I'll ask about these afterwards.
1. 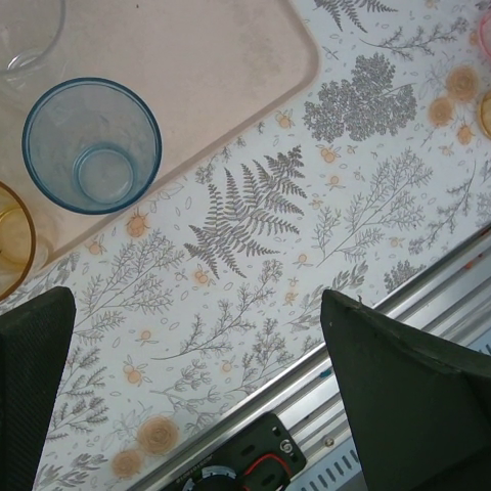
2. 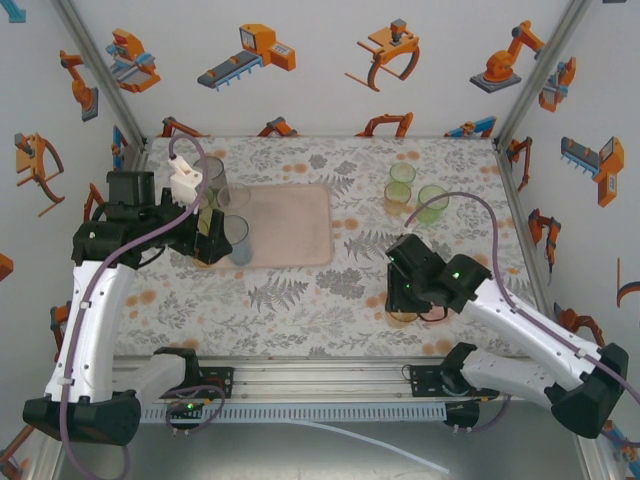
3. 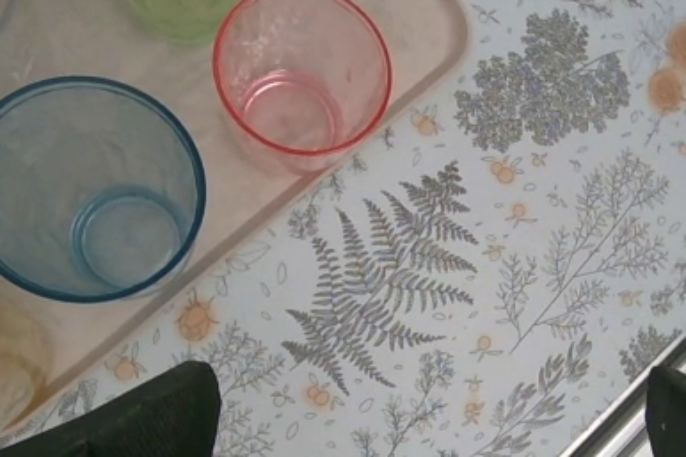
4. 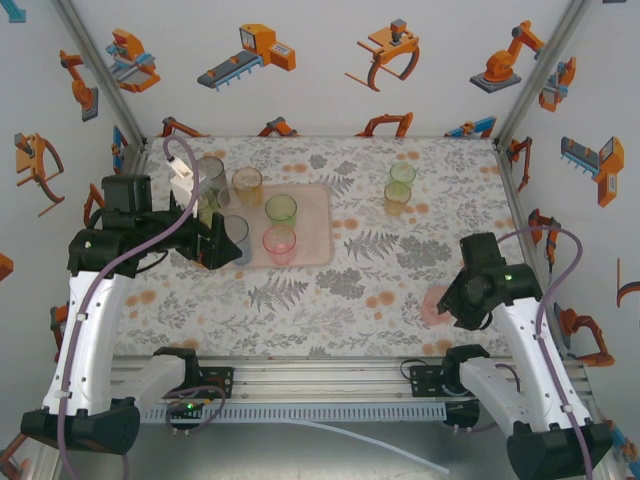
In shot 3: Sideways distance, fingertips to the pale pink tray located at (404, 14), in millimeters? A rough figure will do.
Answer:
left by 18
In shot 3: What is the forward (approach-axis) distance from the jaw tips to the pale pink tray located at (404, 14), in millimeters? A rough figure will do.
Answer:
333
